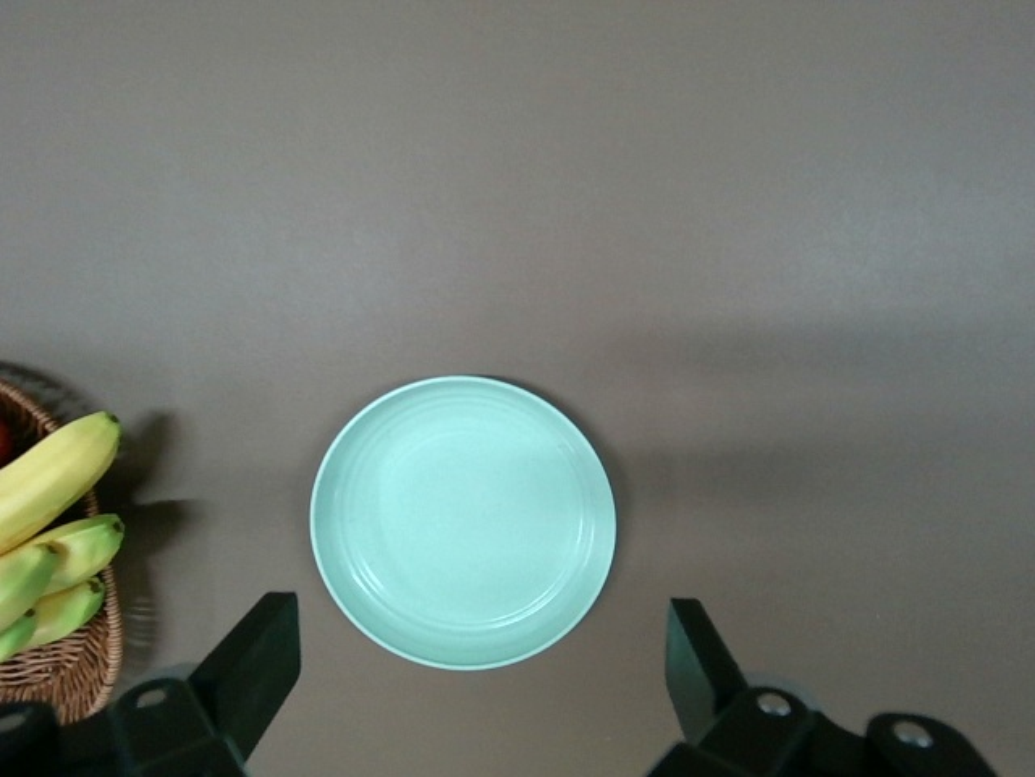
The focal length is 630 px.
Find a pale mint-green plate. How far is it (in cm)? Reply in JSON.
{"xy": [461, 518], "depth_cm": 42.8}
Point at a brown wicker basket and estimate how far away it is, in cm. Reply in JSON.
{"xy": [67, 674], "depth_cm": 44.3}
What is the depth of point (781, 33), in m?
0.384
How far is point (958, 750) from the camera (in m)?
0.093
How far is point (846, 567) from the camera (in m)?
0.432
